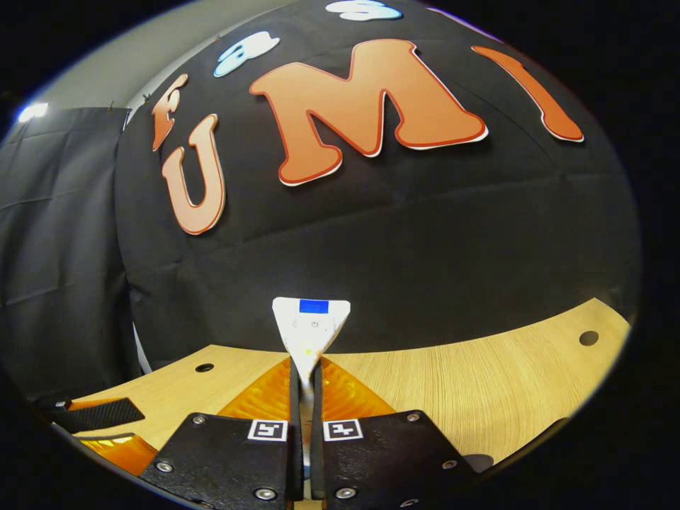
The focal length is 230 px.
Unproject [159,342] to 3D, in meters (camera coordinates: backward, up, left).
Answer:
(-0.560, -0.359, 0.632)

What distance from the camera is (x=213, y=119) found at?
372 mm

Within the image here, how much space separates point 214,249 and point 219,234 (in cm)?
4.6

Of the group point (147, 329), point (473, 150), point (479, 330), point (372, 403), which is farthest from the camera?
point (147, 329)

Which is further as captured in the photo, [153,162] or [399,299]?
[153,162]

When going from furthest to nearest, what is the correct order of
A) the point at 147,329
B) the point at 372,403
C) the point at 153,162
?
the point at 147,329, the point at 153,162, the point at 372,403

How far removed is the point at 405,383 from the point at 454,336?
0.136 metres

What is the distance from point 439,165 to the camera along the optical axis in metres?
0.284

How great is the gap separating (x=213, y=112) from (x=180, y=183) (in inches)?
9.15

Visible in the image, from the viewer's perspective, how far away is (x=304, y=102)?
30.3 cm

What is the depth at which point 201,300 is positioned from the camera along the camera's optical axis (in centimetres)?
52.1

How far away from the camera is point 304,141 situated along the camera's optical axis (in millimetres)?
329

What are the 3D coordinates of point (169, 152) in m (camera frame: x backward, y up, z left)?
(-0.458, 0.353, 0.477)

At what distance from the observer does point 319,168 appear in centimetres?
33.7

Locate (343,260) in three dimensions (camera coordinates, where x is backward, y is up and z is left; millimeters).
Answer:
(-376, -10, -6)

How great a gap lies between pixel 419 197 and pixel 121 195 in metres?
0.945

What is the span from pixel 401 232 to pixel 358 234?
0.069 metres

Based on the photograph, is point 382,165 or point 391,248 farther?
point 391,248

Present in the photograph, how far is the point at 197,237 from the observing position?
0.474 meters

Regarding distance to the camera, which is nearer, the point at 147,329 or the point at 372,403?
the point at 372,403

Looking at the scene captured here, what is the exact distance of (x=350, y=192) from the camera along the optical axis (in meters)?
0.338

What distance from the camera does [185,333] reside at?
1.814 ft

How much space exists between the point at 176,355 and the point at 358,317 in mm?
670
